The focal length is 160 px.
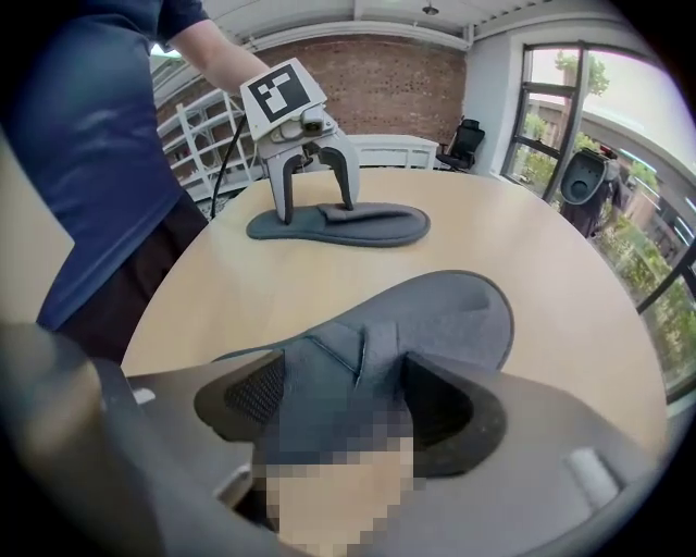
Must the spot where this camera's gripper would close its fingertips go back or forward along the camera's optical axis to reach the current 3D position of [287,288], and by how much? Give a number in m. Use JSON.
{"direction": "forward", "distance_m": 0.053}

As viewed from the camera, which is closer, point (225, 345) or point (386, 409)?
point (386, 409)

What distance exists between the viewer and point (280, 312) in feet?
0.464

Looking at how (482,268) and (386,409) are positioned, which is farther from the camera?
(482,268)

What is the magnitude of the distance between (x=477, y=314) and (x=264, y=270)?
211 millimetres

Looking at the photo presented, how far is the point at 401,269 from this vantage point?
0.544 ft

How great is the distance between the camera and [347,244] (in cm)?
19.7

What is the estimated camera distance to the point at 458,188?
0.316 meters

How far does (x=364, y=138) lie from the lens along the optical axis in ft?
3.744

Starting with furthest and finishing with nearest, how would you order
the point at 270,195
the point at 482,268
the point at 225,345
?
the point at 270,195 → the point at 482,268 → the point at 225,345

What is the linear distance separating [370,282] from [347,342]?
7.2 cm

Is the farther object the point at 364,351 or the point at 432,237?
the point at 432,237

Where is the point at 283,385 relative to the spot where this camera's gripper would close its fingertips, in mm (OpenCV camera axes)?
(-31, 15, -24)

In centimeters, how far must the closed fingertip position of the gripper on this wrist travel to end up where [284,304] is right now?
7.1

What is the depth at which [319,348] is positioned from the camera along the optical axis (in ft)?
0.320

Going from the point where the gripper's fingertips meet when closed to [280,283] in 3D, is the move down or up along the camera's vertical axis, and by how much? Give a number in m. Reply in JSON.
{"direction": "up", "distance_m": 0.041}

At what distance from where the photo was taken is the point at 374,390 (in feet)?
0.257

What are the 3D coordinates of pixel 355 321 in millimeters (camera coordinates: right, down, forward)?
(5, 34, 108)

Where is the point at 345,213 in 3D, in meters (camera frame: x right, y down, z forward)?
(-0.003, -0.080, 0.217)

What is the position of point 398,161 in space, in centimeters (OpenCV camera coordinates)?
(92.5, -199.6, 255.7)

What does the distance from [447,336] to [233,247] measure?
0.281m

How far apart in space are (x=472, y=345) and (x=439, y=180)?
1.376 feet

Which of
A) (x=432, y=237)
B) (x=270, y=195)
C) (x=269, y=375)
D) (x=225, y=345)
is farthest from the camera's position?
(x=270, y=195)

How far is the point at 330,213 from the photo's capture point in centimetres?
21.8

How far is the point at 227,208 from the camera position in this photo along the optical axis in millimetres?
336

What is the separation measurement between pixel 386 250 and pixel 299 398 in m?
0.164

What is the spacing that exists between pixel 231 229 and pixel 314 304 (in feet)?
0.796
